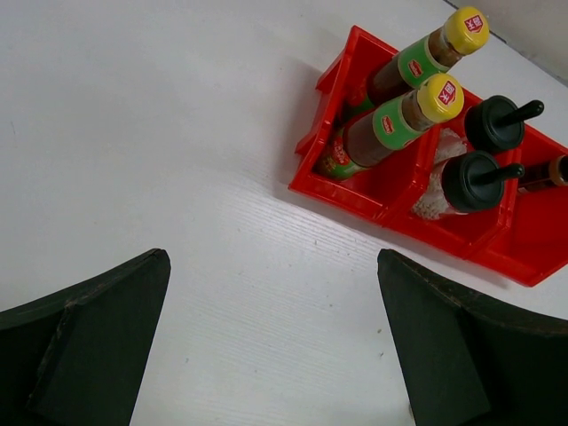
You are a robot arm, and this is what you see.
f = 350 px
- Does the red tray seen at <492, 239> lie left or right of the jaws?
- Right
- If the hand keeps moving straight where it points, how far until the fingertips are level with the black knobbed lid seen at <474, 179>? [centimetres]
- 17 centimetres
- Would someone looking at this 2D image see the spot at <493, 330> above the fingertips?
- No
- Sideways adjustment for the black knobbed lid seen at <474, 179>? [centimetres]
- 20 centimetres to the right
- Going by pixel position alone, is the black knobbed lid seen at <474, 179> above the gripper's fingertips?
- Yes
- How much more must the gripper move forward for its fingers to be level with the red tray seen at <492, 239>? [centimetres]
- 15 centimetres
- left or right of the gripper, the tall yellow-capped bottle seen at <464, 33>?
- Right
